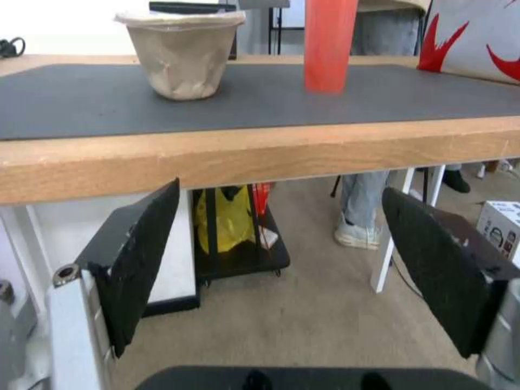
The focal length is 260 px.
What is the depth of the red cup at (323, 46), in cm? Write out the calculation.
Real size ~ 5.7 cm
Opposite edges: (305, 46), (350, 47)
Size in the image = sqrt((350 - 305)**2 + (47 - 46)**2) = 45 px
Depth = focal length * real size / size in the image = 260 * 5.7 / 45 = 32.9 cm
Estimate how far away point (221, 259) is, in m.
1.160
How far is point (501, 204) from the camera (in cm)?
131.7
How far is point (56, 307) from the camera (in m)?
0.066
